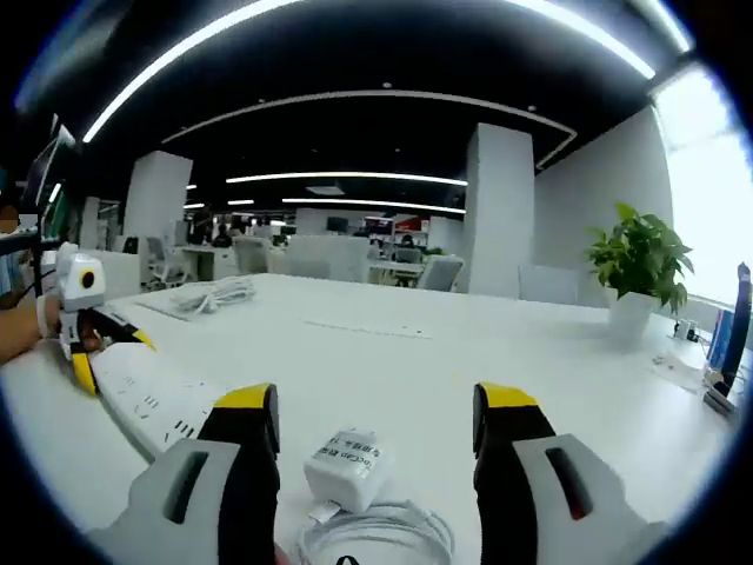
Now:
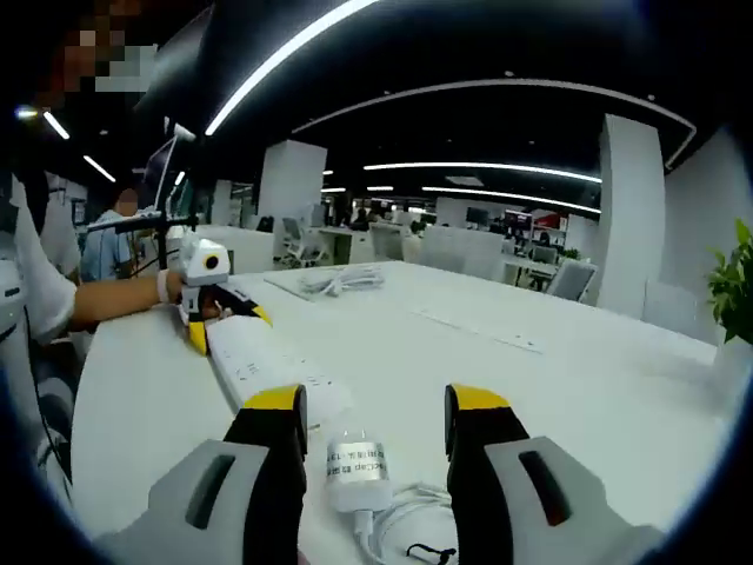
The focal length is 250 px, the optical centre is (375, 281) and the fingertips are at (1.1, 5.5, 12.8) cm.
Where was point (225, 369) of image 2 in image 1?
[121, 407]
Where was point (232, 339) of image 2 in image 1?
[120, 370]
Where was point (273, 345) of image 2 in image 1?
[163, 371]
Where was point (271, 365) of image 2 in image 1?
[169, 395]
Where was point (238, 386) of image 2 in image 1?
[141, 426]
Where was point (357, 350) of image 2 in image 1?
[249, 364]
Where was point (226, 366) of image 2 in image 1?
[121, 404]
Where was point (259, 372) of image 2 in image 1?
[159, 405]
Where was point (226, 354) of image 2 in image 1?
[119, 389]
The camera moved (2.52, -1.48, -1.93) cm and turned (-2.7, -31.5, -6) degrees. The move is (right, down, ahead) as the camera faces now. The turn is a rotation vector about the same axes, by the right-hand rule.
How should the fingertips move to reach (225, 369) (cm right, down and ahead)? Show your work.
Same point in image 1: (121, 407)
Lens distortion: too large to triangulate
Depth: about 20.7 cm
Right of the camera: about -15.2 cm
Down from the camera: about 8.8 cm
From the fingertips = (right, down, depth) - fingertips = (-15.2, 8.8, 20.7) - (1.1, 5.5, 12.8) = (-16.3, 3.3, 7.9) cm
Is that point where the fingertips would close? no
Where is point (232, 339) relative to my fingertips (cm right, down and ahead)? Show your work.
Same point in image 1: (120, 370)
Lens distortion: too large to triangulate
Depth: about 25.6 cm
Right of the camera: about -17.1 cm
Down from the camera: about 6.9 cm
From the fingertips = (right, down, depth) - fingertips = (-17.1, 6.9, 25.6) - (1.1, 5.5, 12.8) = (-18.2, 1.4, 12.8) cm
Is that point where the fingertips would close? no
